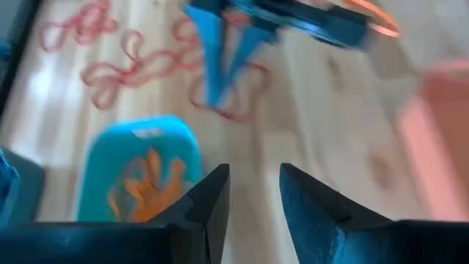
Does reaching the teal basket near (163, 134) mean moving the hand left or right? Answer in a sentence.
It's left for the teal basket near (163, 134).
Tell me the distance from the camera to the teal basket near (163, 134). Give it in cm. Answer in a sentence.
It's 24.1 cm away.
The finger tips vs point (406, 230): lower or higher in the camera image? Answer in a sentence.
The finger tips are higher in the camera image.
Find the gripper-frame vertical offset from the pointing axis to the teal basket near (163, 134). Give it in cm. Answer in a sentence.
It's 2.8 cm down.
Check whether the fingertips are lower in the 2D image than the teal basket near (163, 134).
Yes.
